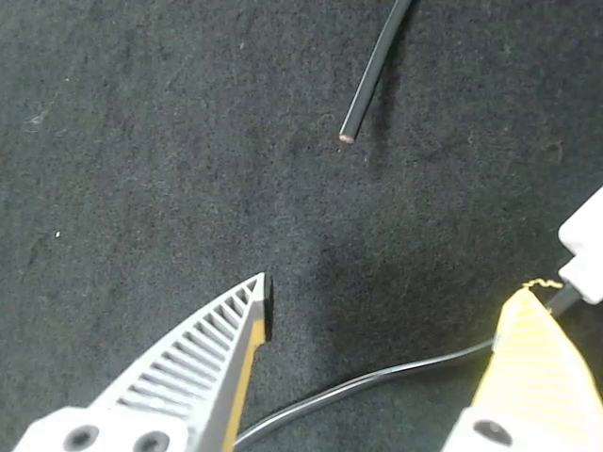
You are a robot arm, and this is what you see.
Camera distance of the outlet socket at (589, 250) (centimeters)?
around 11.3cm
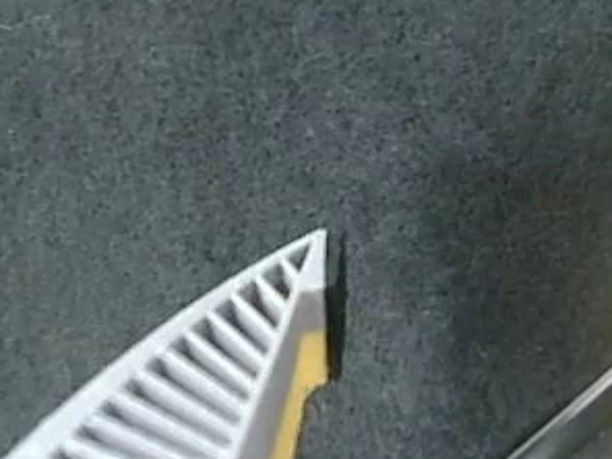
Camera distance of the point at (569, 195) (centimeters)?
around 13.1cm
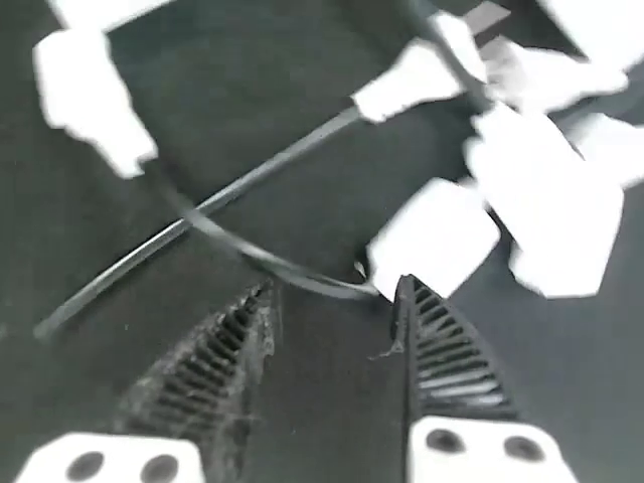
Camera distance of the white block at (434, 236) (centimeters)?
around 17.7cm
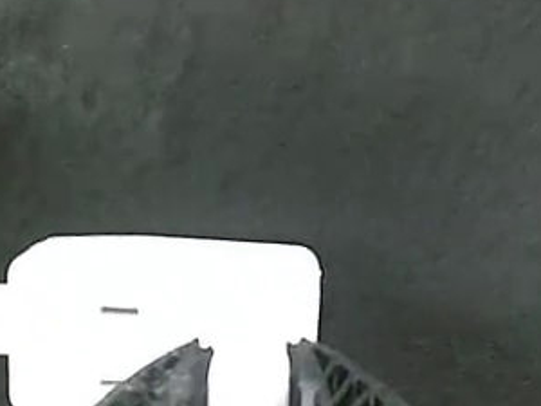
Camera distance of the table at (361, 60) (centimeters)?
around 13.4cm
